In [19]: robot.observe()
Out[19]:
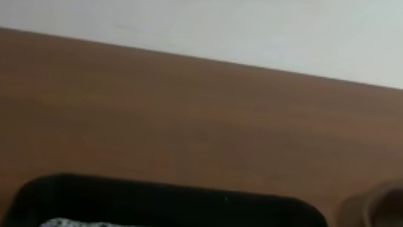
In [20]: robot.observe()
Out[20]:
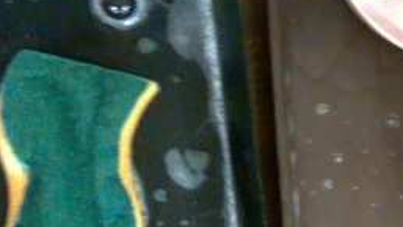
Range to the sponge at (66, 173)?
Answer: 280mm
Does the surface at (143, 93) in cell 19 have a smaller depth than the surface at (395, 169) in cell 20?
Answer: nope
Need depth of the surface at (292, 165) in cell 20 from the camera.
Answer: 300mm
